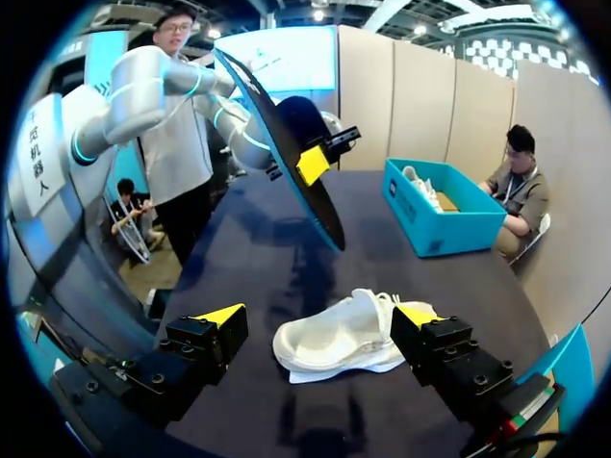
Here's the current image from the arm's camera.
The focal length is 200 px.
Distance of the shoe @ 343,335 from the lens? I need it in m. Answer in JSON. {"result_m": 0.289}
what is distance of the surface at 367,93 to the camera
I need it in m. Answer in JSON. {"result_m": 1.593}
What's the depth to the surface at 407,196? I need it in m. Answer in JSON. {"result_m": 0.519}
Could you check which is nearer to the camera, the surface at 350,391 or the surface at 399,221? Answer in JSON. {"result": "surface at 350,391"}
